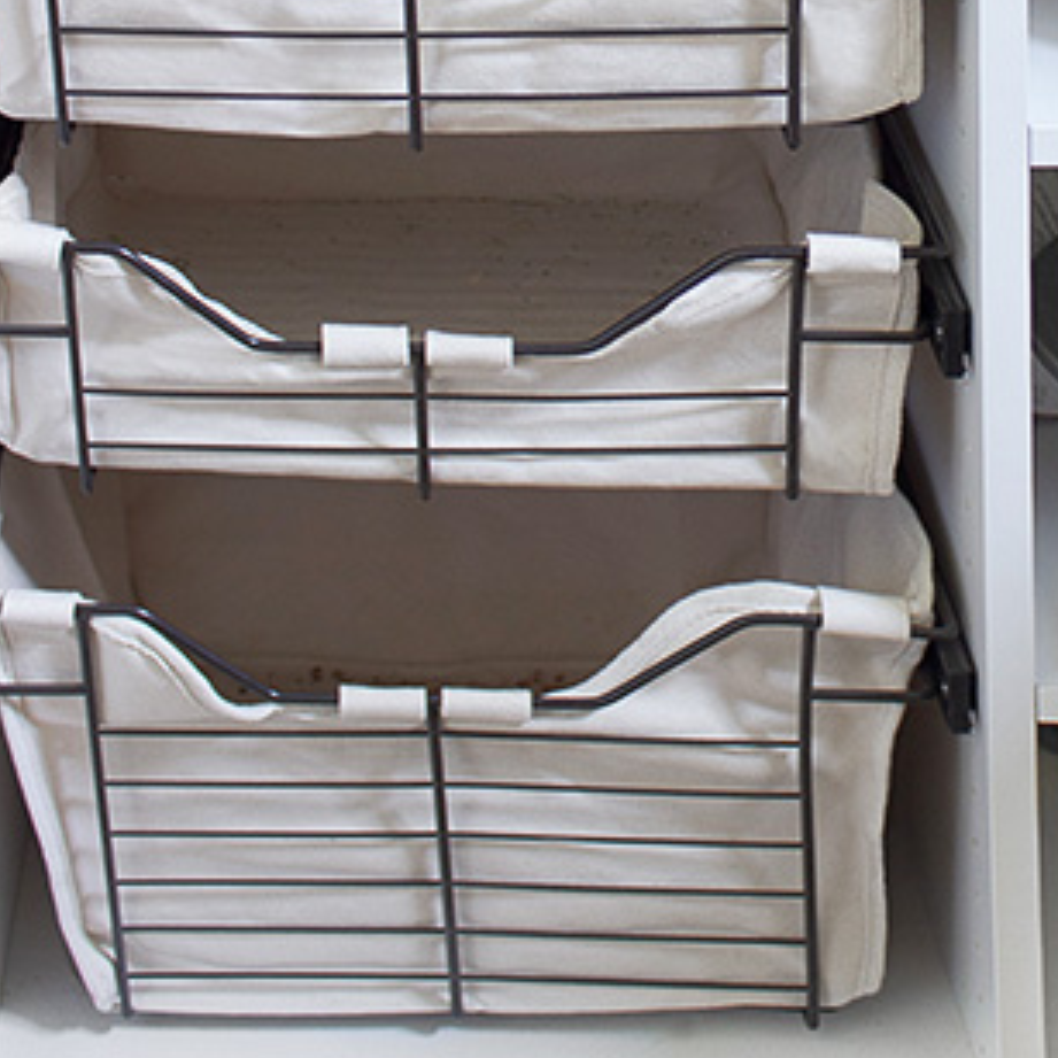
Q1. please estimate depth for the pull-out wire basket near (x=463, y=808)
I need it in cm.
A1. 191 cm

Q2. Tell me how long the pull-out wire basket near (x=463, y=808) is, end to end. I need it in cm.
A2. 44 cm

